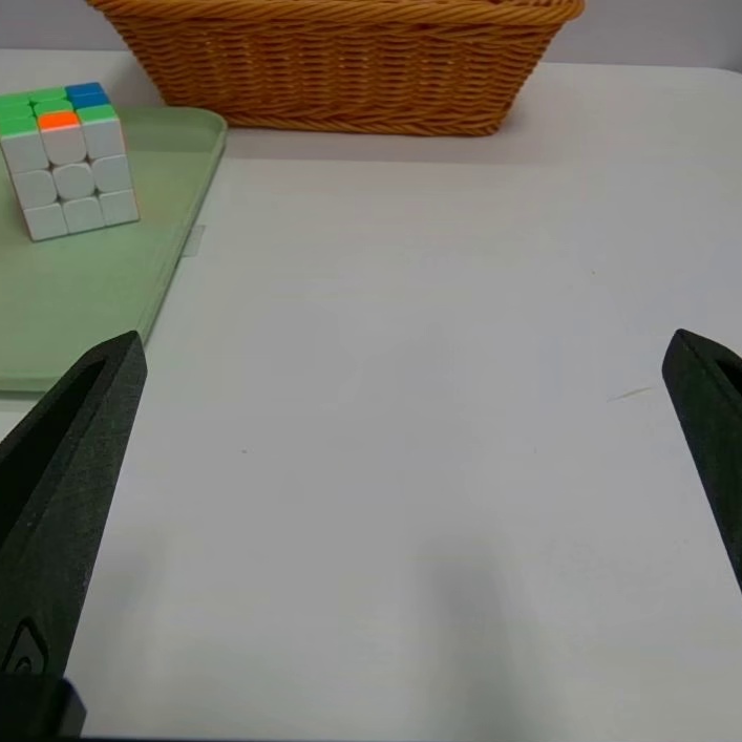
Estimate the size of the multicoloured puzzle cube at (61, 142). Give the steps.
Actual size ≈ 6.9 cm
Edges: (50, 88), (79, 231)
Apparent size = √((79 - 50)² + (231 - 88)²) = 146 px
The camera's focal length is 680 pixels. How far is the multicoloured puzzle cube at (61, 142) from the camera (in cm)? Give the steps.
Distance from the camera = focal length × actual size / apparent size = 680 × 6.9 / 146 = 32.1 cm
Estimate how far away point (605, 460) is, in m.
0.241
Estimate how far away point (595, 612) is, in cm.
19.8
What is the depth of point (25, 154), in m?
0.311
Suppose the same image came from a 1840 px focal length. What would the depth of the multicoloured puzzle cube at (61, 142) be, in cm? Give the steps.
Distance from the camera = focal length × actual size / apparent size = 1840 × 6.9 / 146 = 87.0 cm
